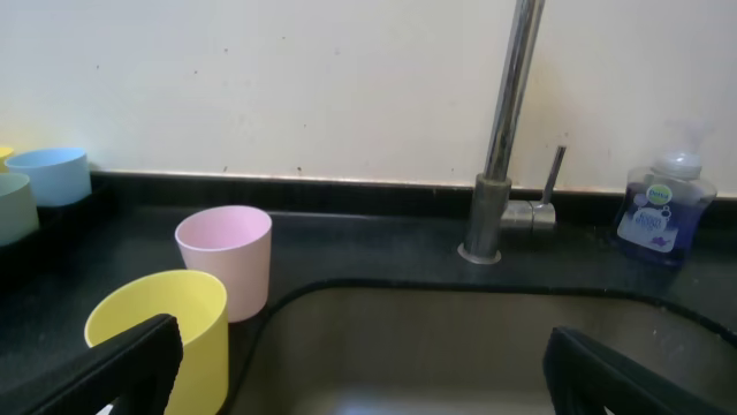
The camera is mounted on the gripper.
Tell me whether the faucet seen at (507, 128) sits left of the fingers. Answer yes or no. No.
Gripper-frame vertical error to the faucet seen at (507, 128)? Down: 2.8 centimetres.
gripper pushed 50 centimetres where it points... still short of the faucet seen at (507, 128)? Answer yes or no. No.
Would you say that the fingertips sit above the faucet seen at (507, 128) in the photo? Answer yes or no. No.
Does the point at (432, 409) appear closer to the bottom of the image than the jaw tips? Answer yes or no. Yes.
